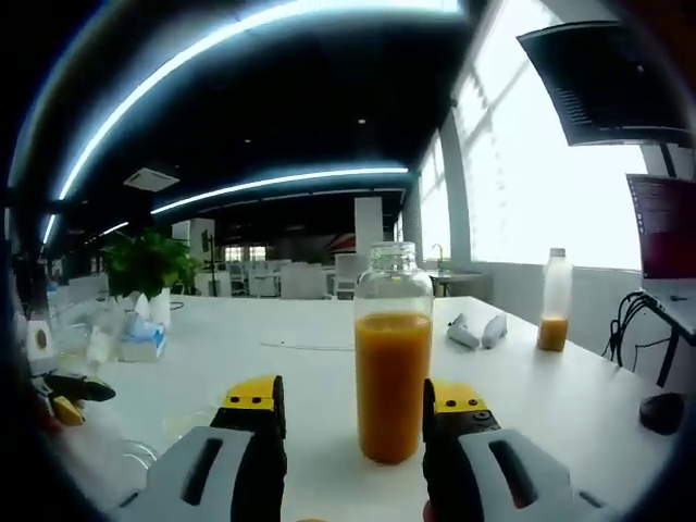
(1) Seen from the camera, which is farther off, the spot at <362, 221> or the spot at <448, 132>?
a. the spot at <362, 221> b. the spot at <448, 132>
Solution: a. the spot at <362, 221>
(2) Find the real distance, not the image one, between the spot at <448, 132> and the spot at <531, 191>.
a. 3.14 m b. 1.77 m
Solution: b. 1.77 m
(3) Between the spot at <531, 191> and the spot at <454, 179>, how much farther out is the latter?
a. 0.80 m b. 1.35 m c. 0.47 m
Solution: b. 1.35 m
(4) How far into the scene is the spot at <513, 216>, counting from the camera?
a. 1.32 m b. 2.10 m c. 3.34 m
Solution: a. 1.32 m
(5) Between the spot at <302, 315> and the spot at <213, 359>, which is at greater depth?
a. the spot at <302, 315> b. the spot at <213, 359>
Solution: a. the spot at <302, 315>
